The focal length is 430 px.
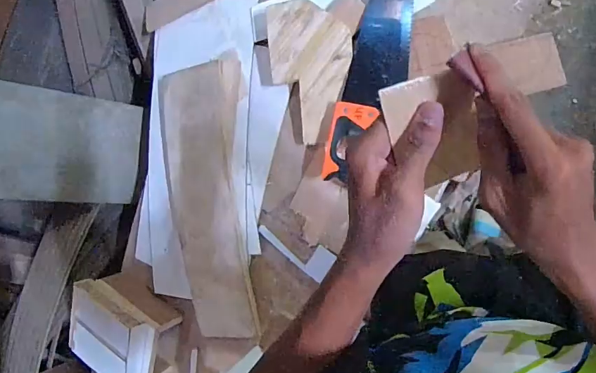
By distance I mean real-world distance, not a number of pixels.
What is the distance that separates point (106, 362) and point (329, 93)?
627mm

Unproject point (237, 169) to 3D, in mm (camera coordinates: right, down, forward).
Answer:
(-103, -27, 735)

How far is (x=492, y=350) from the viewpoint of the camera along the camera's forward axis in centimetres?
29.8

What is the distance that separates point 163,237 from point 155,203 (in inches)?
2.52

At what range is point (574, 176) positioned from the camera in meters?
0.21

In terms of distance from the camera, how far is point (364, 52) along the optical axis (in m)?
0.64

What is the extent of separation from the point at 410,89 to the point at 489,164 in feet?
0.22

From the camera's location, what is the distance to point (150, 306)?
2.703ft

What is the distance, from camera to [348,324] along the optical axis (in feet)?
1.09

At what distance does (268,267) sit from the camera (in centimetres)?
72.8

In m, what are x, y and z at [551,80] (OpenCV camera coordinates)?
(0.360, -0.159, 0.536)

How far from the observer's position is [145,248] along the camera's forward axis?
0.80 m

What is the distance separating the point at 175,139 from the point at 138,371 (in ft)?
1.37

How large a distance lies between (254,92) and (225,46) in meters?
0.11

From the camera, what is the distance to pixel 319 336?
33.4cm

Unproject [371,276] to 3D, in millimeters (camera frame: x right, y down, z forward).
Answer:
(52, 66, 307)

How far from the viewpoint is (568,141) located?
210 millimetres
